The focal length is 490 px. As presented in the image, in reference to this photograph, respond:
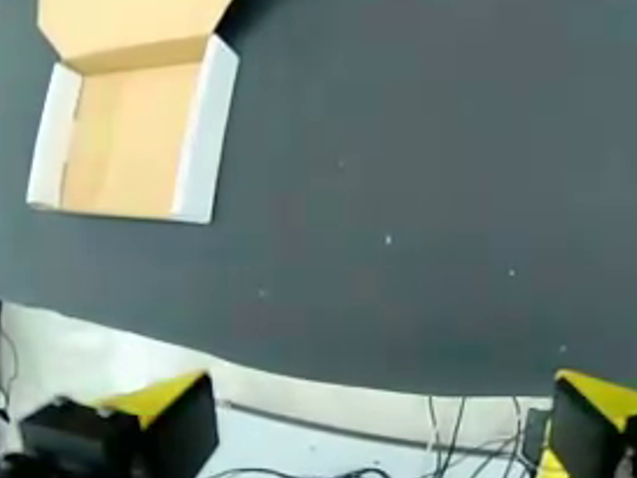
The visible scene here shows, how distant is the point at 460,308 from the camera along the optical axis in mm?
314

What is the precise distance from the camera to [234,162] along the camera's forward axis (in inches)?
15.00

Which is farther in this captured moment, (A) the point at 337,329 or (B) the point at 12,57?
(B) the point at 12,57

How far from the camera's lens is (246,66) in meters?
0.386

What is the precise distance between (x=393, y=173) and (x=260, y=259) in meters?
0.118

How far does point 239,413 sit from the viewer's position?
1.103 meters

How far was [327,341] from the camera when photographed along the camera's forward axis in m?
0.345

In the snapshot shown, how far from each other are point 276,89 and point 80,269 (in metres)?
0.256

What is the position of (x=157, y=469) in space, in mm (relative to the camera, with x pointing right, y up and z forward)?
(-33, -46, 86)

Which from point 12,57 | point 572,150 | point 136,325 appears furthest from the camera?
point 12,57

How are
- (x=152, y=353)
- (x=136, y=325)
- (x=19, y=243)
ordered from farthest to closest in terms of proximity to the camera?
(x=152, y=353) > (x=19, y=243) > (x=136, y=325)

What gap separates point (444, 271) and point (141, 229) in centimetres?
25.8

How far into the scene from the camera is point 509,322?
0.302m

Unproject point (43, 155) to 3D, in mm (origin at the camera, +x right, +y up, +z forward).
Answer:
(-275, 75, 424)

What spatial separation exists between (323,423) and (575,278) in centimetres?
91.6

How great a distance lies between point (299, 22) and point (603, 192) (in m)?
0.269

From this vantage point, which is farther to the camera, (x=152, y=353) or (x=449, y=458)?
(x=152, y=353)

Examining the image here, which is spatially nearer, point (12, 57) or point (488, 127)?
point (488, 127)

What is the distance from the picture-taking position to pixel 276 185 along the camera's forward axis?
1.203 feet

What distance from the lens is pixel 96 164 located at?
17.09 inches

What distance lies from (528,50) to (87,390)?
1554mm

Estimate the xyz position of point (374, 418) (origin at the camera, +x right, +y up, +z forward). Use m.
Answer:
(0.118, -0.408, 1.051)

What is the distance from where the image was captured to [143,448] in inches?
3.23
